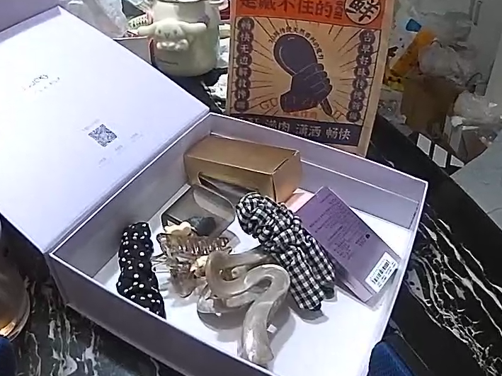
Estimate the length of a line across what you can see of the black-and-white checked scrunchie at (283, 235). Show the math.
Physical size ≈ 9.5 cm
Edges: (252, 191), (323, 301)
Apparent size = √((323 − 252)² + (301 − 191)²) = 131 px
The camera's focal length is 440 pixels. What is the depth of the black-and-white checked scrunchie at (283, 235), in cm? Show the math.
Depth = focal length × physical size ÷ apparent size = 440 × 9.5 ÷ 131 = 31.9 cm
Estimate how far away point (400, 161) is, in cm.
44.8
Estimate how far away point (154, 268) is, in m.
0.346
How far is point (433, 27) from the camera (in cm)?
173.1
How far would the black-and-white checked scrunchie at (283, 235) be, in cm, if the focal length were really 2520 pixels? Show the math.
Depth = focal length × physical size ÷ apparent size = 2520 × 9.5 ÷ 131 = 182.7 cm
